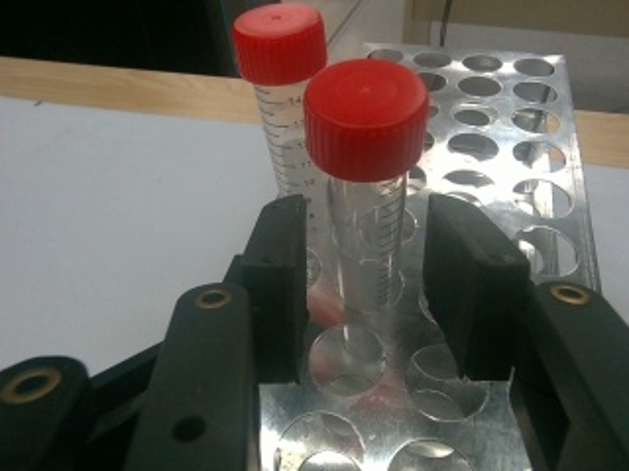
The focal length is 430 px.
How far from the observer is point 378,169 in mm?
69

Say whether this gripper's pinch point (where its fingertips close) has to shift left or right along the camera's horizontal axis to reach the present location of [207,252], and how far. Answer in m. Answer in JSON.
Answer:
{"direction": "left", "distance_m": 0.071}

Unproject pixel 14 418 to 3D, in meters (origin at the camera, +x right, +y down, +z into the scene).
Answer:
(-0.032, 0.020, 0.047)

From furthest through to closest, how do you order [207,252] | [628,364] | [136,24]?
[136,24] > [207,252] > [628,364]

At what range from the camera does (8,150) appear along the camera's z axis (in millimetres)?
310

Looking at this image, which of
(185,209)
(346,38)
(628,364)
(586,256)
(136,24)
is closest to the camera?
(628,364)

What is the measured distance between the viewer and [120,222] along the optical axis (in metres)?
0.251

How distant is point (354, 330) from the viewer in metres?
0.101

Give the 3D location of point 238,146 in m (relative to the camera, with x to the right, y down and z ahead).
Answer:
(-0.051, -0.061, 0.294)

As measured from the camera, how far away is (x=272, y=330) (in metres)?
0.072

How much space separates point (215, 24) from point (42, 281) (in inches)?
52.93

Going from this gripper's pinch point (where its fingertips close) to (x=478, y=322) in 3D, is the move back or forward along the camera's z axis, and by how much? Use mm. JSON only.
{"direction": "back", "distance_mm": 38}

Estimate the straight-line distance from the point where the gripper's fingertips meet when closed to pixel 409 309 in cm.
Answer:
1.5

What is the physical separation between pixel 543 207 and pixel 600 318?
0.263 ft

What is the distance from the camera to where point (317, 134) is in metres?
0.070

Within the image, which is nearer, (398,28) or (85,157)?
(85,157)

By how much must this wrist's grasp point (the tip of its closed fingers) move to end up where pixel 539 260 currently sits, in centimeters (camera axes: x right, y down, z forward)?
(5.0, -0.2, 0.7)

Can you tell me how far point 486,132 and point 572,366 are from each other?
12.6 centimetres

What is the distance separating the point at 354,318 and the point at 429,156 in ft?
0.261

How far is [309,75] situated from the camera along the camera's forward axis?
0.097m

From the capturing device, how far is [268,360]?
2.85 inches

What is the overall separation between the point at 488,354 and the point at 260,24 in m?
0.084

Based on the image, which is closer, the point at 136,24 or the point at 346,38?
the point at 136,24

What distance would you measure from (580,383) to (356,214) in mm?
42

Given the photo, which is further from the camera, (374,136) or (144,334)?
(144,334)

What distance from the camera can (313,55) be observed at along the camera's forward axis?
95 mm

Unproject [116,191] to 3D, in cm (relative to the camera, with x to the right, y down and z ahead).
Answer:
(-12.2, -2.7, 27.0)
